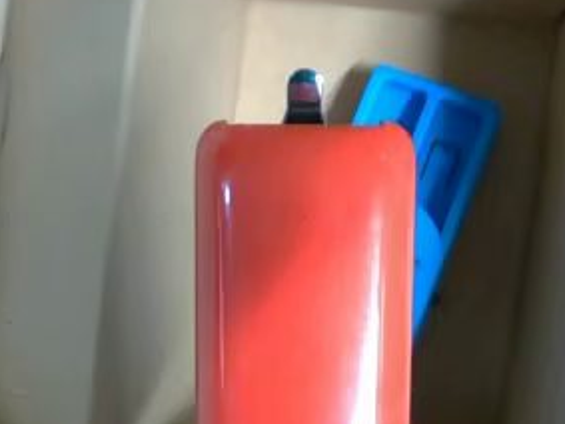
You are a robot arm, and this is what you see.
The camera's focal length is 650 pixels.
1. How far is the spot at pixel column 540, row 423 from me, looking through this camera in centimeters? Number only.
20.1
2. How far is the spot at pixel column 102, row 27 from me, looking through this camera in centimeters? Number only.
20.8
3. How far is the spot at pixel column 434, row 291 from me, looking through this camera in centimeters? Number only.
26.9
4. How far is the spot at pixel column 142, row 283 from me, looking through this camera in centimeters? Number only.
21.3
